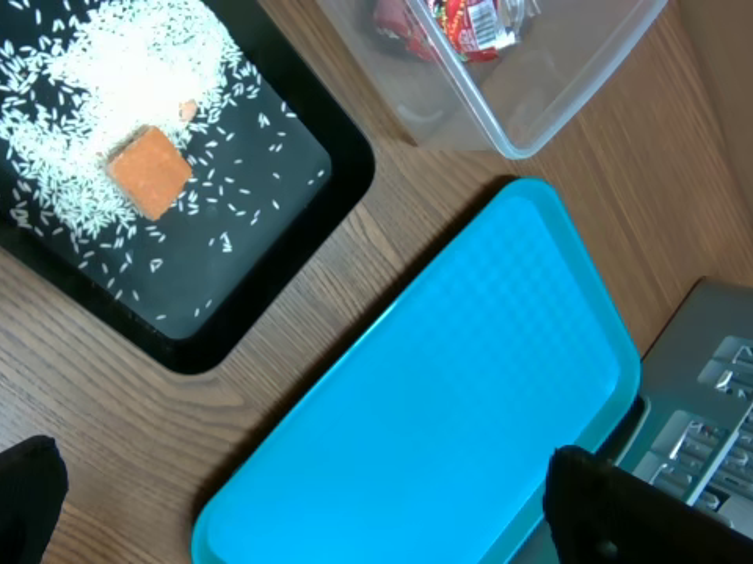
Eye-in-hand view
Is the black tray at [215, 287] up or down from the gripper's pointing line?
down
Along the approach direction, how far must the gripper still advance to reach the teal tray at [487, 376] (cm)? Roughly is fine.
30 cm
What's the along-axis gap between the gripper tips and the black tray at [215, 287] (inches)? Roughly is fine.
9 in
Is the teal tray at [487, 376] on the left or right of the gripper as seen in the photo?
right
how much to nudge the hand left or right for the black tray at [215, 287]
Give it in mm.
60 mm left
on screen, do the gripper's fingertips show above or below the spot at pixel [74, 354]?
below
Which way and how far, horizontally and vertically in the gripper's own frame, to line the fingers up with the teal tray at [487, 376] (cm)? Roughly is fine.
16 cm right, then 20 cm down
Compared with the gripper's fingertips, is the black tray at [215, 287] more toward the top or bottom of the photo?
top
